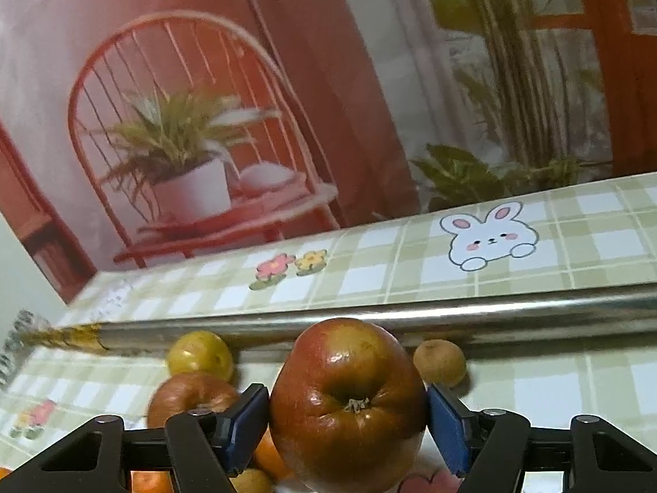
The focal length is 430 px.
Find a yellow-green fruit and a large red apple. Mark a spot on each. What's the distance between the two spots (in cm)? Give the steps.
Yellow-green fruit: at (197, 351), depth ≈ 28.8 cm
Large red apple: at (349, 402), depth ≈ 12.7 cm
Gap in the image plane ≈ 10.7 cm
Depth gap = 28.8 - 12.7 = 16.1 cm
Straight-line distance = sqrt(gap in the image plane^2 + depth gap^2) = sqrt(10.7^2 + 16.1^2) = 19.3 cm
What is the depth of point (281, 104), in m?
0.55
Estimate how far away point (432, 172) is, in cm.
58.5
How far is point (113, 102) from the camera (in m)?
0.56
